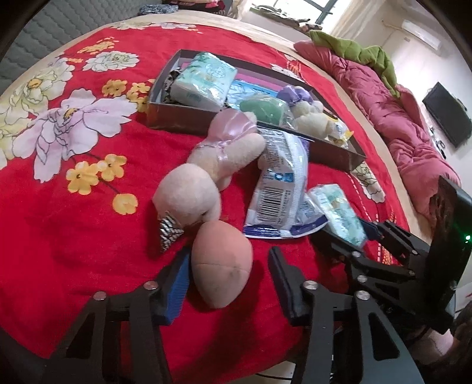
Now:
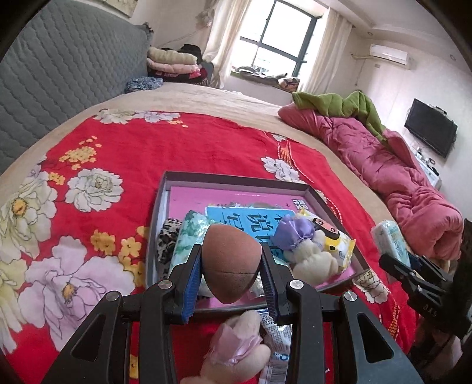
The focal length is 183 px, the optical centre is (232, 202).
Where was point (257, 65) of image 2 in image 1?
[279, 7]
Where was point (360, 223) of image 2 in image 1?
[360, 138]
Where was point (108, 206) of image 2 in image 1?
[123, 67]
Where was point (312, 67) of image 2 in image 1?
[338, 19]
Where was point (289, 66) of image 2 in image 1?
[313, 13]
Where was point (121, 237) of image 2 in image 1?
[132, 81]
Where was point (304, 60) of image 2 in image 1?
[331, 12]
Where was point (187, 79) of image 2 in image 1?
[203, 8]
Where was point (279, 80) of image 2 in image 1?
[301, 24]
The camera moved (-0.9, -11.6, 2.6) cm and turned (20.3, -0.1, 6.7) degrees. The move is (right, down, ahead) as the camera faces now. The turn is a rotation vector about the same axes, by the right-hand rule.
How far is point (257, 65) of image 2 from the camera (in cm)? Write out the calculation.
Match in image 1: (279, 7)
Lens distortion: too large to triangulate
Depth by eye ≈ 272.3 cm
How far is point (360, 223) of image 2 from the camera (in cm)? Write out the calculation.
Match in image 1: (360, 138)
Lens distortion: too large to triangulate
Depth by eye ≈ 37.5 cm
